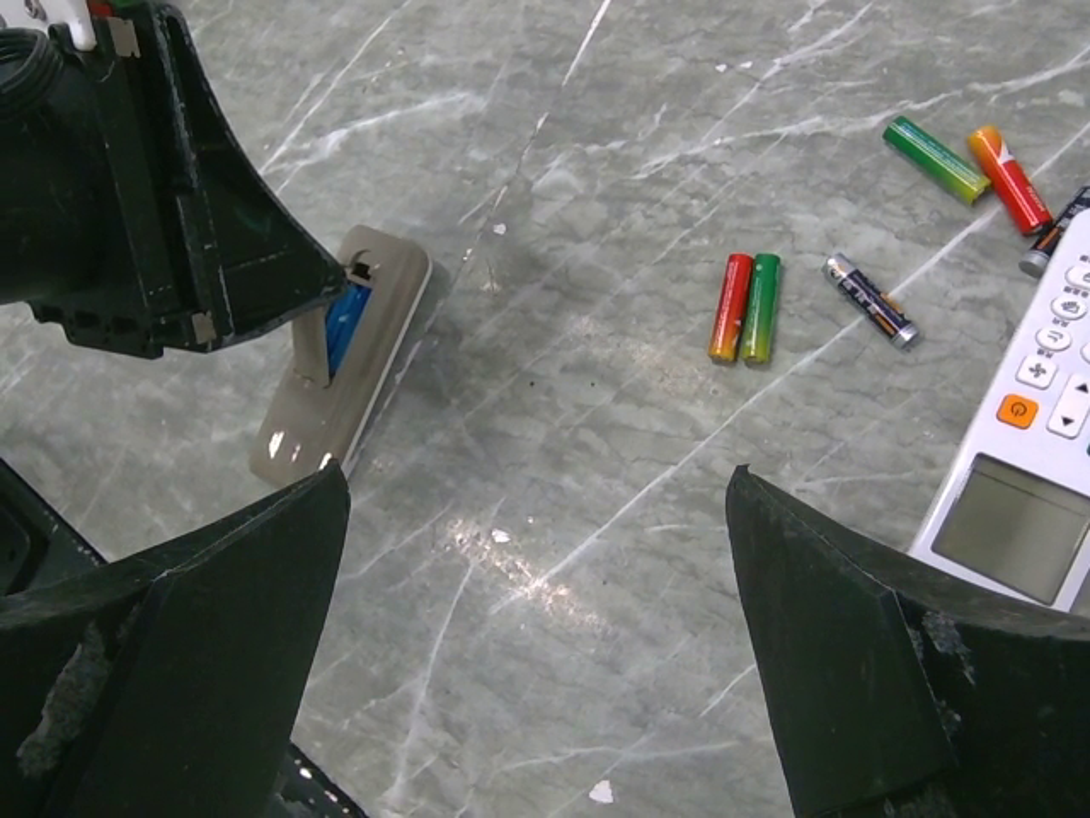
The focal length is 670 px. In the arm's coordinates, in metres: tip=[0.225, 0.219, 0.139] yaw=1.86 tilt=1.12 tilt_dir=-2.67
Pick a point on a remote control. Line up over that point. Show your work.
Remote control: pixel (1005, 529)
Going straight down, the gripper lands at: (663, 517)
Error right in the image ≈ 0.114 m
Error up in the image ≈ -0.007 m
Image right, in the arm's axes = (cos(yaw), sin(yaw)) = (cos(1.86), sin(1.86)) = (-0.285, 0.958)
Image up, in the arm's axes = (-sin(yaw), cos(yaw)) = (-0.958, -0.285)
Move = error right × image right + error up × image up = 0.114 × (-0.285, 0.958) + (-0.007) × (-0.958, -0.285) = (-0.026, 0.111) m
Goal = tip + move = (0.225, 0.219) + (-0.026, 0.111) = (0.199, 0.330) m
Distance to move = √((-0.026)² + 0.111²) = 0.114 m
Already lined up (within 0.02 m)? 0.114 ≥ 0.02, so no
